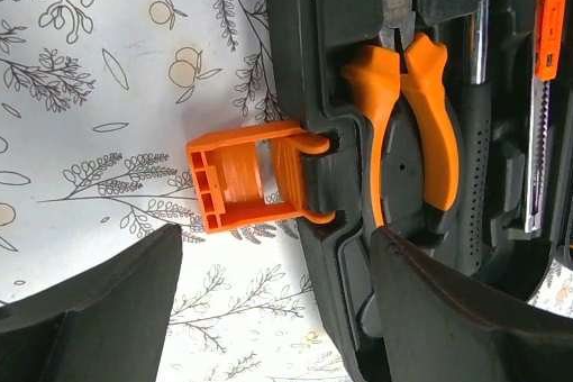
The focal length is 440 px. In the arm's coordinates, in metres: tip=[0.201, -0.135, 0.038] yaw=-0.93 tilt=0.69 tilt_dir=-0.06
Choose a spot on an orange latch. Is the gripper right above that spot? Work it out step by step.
Orange latch: pixel (243, 180)
Spot straight below the gripper: (253, 215)
Offset right in the image ≈ -0.002 m
Offset up in the image ≈ 0.013 m
Image right, in the arm's axes = (cos(yaw), sin(yaw)) = (cos(-0.93), sin(-0.93)) = (0.598, -0.802)
Image up, in the arm's axes = (-sin(yaw), cos(yaw)) = (0.802, 0.598)
Move = offset right × image right + offset up × image up = -0.002 × (0.598, -0.802) + 0.013 × (0.802, 0.598) = (0.009, 0.009) m
New position = tip + move = (0.201, -0.135) + (0.009, 0.009) = (0.210, -0.126) m
Distance to move = √(0.009² + 0.009²) = 0.013 m
Lined up (within 0.02 m)? 0.013 < 0.02, so yes
